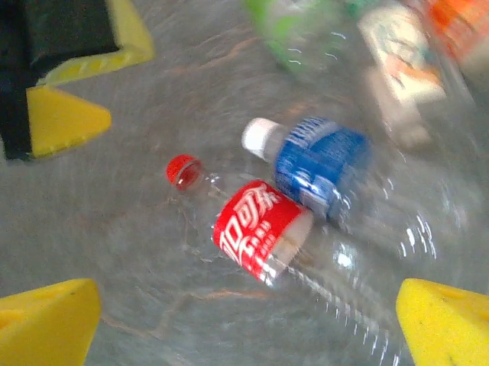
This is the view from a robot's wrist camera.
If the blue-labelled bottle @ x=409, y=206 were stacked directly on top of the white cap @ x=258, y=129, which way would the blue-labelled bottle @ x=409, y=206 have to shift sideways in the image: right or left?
left
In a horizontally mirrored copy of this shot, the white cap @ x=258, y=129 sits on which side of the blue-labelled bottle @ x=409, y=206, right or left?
right
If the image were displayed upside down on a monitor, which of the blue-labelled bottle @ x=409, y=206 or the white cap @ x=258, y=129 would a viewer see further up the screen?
the blue-labelled bottle
